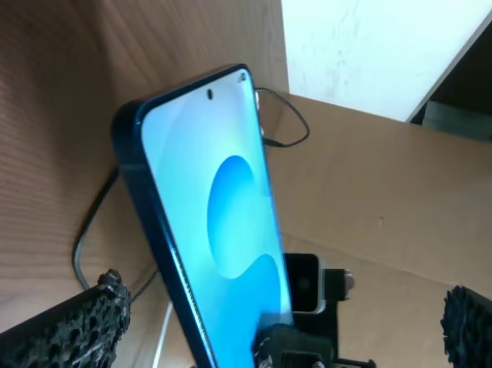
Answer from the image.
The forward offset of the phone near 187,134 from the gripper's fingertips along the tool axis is 1.7 cm.
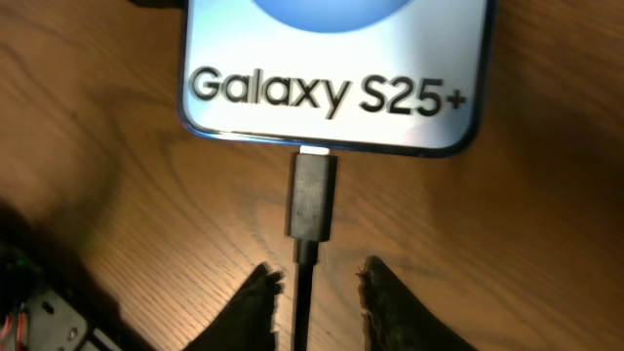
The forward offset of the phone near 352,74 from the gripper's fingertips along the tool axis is 0.5 cm.
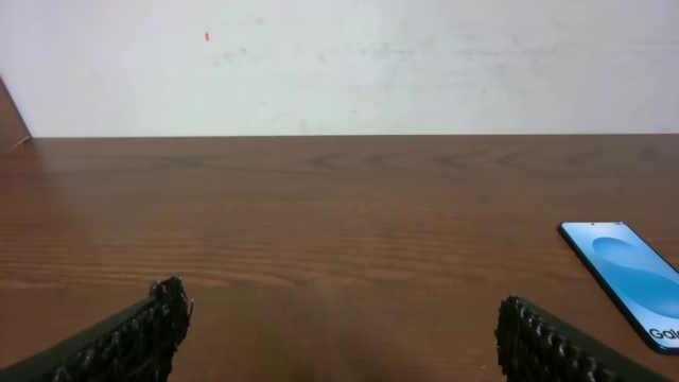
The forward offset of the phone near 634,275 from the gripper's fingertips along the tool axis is 18.1 cm.
